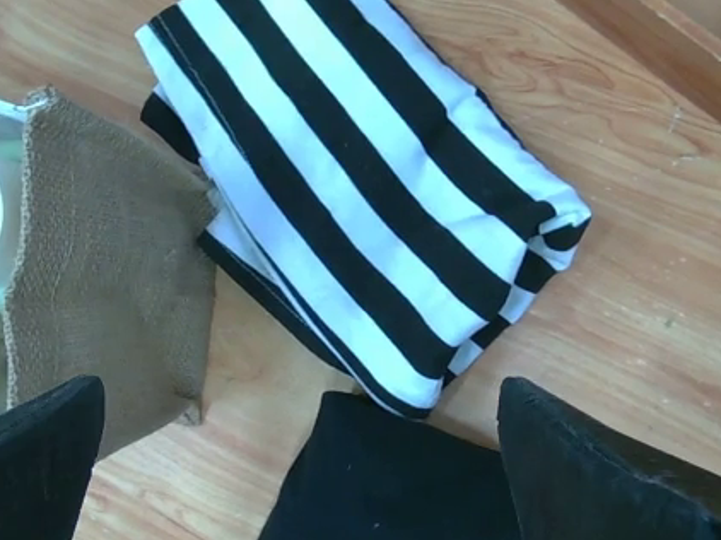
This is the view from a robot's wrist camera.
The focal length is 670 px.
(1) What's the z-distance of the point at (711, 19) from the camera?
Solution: Depth: 33.9 cm.
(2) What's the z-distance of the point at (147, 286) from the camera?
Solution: Depth: 29.8 cm.
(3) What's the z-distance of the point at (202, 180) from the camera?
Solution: Depth: 33.6 cm.
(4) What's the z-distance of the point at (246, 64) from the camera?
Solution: Depth: 35.1 cm.
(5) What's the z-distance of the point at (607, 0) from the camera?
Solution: Depth: 31.4 cm.
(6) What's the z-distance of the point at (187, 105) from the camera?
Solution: Depth: 34.7 cm.
